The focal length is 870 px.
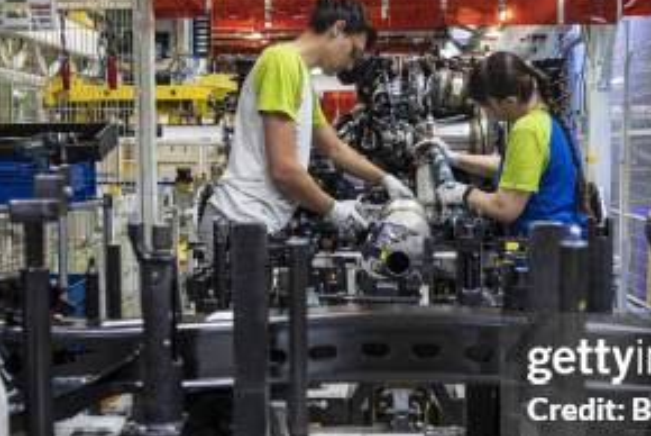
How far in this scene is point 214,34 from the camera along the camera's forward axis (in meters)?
6.39

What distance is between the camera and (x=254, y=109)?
2.89 meters

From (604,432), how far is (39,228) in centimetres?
104

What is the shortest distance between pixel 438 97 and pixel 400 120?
267 mm

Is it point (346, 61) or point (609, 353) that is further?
point (346, 61)

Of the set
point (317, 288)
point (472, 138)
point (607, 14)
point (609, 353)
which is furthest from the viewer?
point (472, 138)

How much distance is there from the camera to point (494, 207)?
10.8 feet

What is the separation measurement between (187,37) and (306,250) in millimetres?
5442

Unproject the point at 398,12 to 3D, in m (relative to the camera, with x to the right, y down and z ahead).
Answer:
(0.33, -0.93, 3.97)

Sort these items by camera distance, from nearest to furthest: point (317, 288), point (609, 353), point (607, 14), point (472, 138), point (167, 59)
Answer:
point (609, 353) → point (317, 288) → point (607, 14) → point (472, 138) → point (167, 59)

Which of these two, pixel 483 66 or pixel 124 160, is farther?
pixel 124 160

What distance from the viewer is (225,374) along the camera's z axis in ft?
5.36

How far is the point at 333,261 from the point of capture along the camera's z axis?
3.24 meters

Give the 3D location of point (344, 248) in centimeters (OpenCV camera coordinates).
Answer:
(8, 13, 374)

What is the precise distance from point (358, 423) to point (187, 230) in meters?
3.71

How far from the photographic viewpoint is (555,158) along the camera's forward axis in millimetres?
3232

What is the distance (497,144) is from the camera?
5.36 meters

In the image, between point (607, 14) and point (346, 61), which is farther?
point (607, 14)

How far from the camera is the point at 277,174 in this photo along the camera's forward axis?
2.80 m

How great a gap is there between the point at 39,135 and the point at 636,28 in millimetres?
3675

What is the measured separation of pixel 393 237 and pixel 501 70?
1011 millimetres

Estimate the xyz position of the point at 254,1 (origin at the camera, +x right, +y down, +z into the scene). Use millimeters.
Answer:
(-312, -968, 3940)

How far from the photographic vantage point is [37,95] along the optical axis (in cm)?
488
